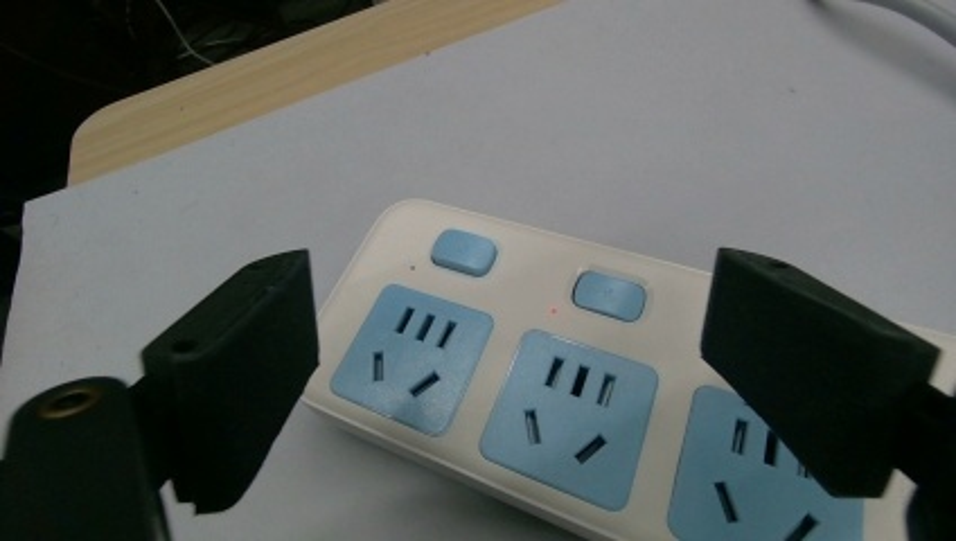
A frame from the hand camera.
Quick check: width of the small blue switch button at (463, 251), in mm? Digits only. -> 12
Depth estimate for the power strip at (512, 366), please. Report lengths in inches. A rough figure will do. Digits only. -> 5
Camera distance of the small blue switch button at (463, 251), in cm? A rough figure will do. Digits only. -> 14
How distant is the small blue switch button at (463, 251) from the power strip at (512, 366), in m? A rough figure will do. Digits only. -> 0.04
